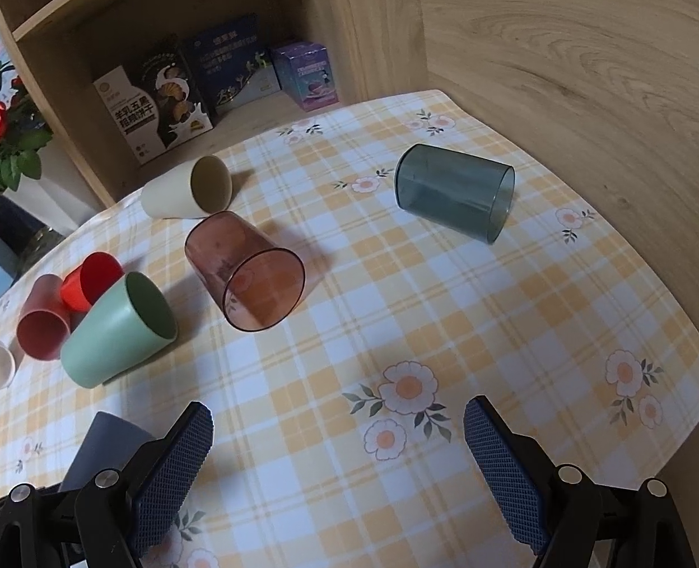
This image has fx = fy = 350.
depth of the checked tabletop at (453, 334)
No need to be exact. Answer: Approximately 24 centimeters.
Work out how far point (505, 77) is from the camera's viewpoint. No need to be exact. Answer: Approximately 33 centimeters.
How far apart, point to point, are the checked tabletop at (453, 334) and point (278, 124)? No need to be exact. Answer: Approximately 49 centimeters.
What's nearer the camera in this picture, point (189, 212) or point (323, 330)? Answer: Point (323, 330).
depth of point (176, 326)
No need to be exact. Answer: Approximately 28 centimeters.
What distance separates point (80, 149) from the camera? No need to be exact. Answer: Approximately 35 centimeters.
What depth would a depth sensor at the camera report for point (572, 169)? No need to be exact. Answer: Approximately 31 centimeters.
